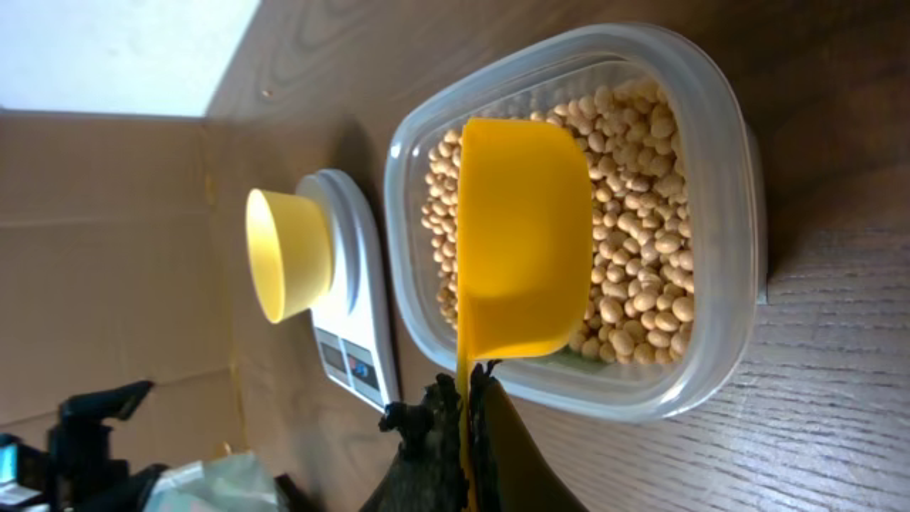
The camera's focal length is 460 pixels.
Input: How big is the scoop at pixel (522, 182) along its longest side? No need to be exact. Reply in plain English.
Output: The longest visible dimension of the scoop at pixel (522, 182) is 5 cm.
